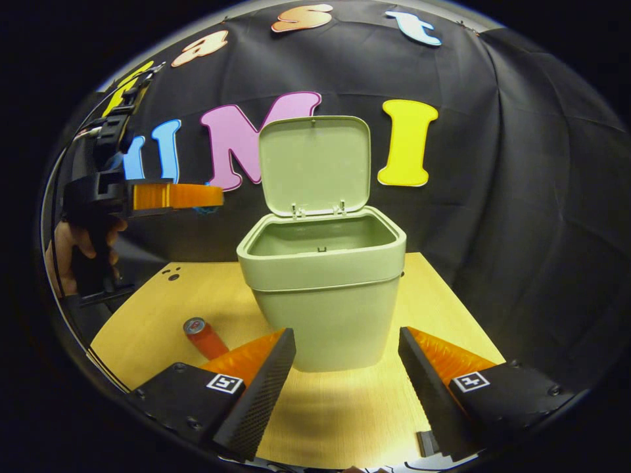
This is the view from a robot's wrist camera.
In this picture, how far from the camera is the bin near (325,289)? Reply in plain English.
Depth: 22.4 cm.
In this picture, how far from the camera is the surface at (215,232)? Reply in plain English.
Depth: 70.0 cm.
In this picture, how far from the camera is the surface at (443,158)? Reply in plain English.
Depth: 50.2 cm.
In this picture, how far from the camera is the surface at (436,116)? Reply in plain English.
Depth: 42.8 cm.
